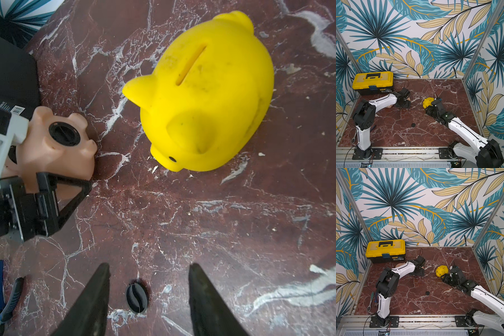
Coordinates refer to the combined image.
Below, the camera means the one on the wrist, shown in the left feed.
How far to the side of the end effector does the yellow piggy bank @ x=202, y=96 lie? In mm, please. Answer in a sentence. Measured sideways from the fingers, the position of the yellow piggy bank @ x=202, y=96 is 36 mm to the right.
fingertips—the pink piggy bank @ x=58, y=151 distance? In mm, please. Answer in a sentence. The straight-line distance between the gripper tips and the pink piggy bank @ x=58, y=151 is 204 mm.
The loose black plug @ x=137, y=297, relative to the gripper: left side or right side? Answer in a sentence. To bring the tool in line with the loose black plug @ x=137, y=297, nudge it left.
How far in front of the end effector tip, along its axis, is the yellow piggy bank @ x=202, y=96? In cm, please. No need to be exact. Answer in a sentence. The fingertips would draw even with the yellow piggy bank @ x=202, y=96 after a forward move of 7 cm.
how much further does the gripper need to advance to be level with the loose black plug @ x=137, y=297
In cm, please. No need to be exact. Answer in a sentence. The along-axis distance from the fingertips to the loose black plug @ x=137, y=297 works out to 9 cm.
